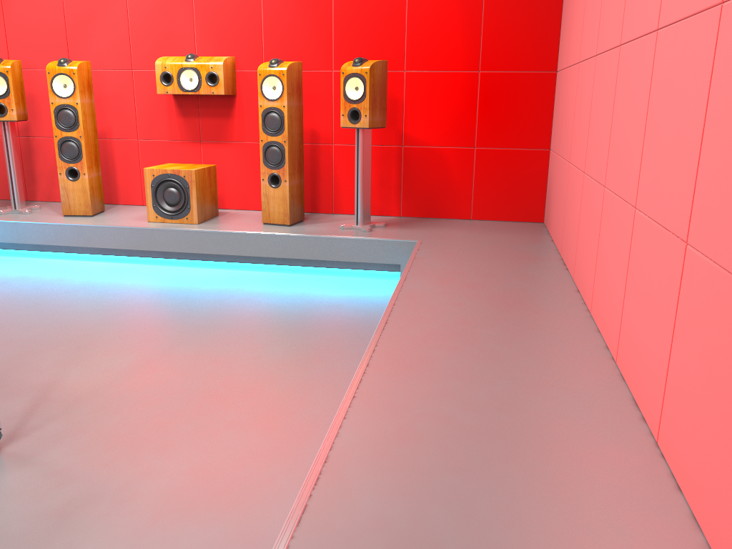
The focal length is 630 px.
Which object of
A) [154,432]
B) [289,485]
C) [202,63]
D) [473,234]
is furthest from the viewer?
[202,63]

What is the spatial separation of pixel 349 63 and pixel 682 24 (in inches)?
102

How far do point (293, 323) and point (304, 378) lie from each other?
2.11 ft

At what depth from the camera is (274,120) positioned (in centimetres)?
400

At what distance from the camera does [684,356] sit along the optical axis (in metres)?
1.39

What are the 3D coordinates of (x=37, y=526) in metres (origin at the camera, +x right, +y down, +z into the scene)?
(-0.83, 0.64, 1.61)

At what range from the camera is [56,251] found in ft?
14.6

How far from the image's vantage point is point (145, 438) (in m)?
2.03

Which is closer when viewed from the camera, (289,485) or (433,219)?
(289,485)

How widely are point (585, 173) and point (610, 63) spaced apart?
536 mm

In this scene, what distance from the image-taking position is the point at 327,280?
3.84 metres

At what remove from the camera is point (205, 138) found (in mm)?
4667

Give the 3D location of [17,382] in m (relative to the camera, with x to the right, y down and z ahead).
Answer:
(-1.33, 0.41, 2.41)

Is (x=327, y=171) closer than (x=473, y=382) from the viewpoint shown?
No

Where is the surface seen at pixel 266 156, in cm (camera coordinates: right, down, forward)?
(-64, -76, 409)

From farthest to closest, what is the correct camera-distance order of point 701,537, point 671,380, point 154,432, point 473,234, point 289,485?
point 473,234
point 154,432
point 289,485
point 671,380
point 701,537

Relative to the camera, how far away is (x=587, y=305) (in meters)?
2.57

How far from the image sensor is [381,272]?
403 centimetres

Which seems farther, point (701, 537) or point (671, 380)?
point (671, 380)

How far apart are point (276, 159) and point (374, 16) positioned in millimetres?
1187

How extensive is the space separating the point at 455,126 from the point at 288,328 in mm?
2073

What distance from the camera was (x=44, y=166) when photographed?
4953mm

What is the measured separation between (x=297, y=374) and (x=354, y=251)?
1463 mm
